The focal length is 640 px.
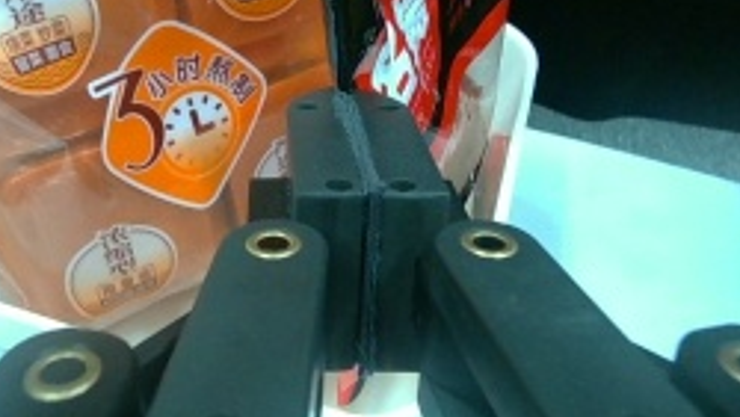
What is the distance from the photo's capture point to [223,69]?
0.628 ft

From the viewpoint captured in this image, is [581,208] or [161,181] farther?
[581,208]

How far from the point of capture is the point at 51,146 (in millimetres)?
164

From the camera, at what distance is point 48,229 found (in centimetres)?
17.4

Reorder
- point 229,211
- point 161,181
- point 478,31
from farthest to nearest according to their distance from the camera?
point 229,211
point 161,181
point 478,31

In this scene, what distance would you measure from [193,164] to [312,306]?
0.138 m

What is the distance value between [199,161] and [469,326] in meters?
0.144

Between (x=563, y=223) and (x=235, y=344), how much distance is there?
25.7cm

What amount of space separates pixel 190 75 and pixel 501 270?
13.6 centimetres

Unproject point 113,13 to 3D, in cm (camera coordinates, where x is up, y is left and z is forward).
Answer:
(5.2, 6.8, 16.1)

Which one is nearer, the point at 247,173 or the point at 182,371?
the point at 182,371

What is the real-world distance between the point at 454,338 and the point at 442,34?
0.288ft

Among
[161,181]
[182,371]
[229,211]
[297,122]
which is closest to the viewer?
[182,371]

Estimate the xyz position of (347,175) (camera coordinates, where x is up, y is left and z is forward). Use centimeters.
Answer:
(0.5, 0.3, 9.2)

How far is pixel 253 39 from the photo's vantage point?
194 millimetres

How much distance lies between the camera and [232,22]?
0.186 m

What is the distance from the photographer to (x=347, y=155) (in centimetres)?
9.8

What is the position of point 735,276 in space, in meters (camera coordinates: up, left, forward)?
(-0.029, -0.155, 0.294)

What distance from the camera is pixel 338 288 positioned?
3.58 inches

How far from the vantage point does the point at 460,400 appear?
82 mm

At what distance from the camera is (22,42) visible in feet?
0.488

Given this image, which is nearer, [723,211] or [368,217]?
[368,217]
